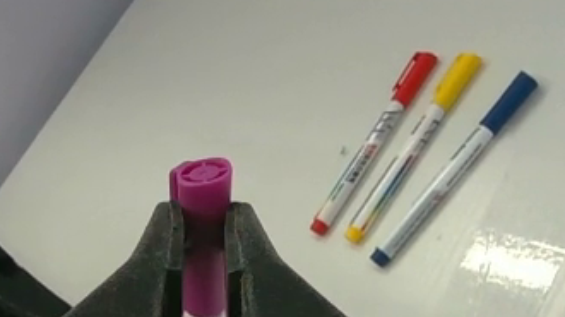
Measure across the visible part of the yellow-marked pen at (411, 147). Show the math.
True size ≈ 14.0 cm
Endpoints: (350, 240), (473, 55)
Size in the image = sqrt((473 - 350)^2 + (240 - 55)^2) = 222 px
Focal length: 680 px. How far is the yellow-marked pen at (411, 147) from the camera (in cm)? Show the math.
Depth = focal length * true size / size in the image = 680 * 14.0 / 222 = 42.9 cm
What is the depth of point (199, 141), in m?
0.568
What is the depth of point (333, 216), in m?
0.423
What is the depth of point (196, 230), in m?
0.131
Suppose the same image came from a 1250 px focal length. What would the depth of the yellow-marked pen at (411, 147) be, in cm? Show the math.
Depth = focal length * true size / size in the image = 1250 * 14.0 / 222 = 78.8 cm
